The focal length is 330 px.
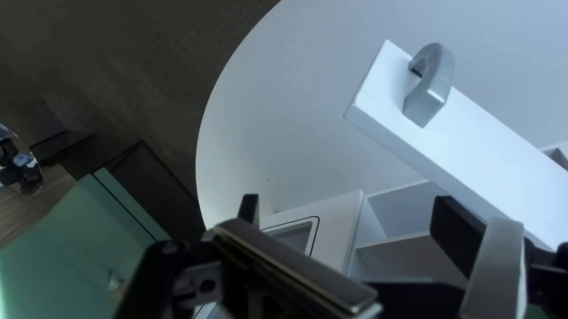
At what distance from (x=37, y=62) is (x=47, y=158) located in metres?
0.53

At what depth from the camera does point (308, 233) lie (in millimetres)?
503

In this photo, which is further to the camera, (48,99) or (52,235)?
(48,99)

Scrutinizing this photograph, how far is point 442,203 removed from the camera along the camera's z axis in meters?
0.15

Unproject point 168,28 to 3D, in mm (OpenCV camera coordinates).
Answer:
(-499, -567, 1387)

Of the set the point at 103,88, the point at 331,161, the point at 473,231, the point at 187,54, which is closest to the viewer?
the point at 473,231

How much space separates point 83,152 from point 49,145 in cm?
20.3

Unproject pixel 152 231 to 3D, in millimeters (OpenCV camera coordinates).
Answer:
(-646, 340, 1584)

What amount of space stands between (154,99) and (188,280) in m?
1.66

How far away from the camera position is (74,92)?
5.846 ft

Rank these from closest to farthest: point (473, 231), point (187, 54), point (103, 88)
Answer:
point (473, 231)
point (187, 54)
point (103, 88)

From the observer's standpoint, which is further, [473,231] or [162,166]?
[162,166]

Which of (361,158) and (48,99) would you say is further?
(48,99)

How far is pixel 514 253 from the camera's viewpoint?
92mm

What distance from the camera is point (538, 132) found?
17.19 inches

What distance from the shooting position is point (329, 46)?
47.8cm

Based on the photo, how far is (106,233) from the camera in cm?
154.5

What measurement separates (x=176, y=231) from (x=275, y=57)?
1820 mm

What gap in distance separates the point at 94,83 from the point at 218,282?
1.91 metres

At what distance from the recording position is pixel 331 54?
48.3 centimetres

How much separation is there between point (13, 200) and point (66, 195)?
68.7cm

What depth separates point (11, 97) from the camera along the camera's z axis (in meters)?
2.00

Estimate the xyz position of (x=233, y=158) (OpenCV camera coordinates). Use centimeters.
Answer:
(-10.3, -0.6, 64.3)
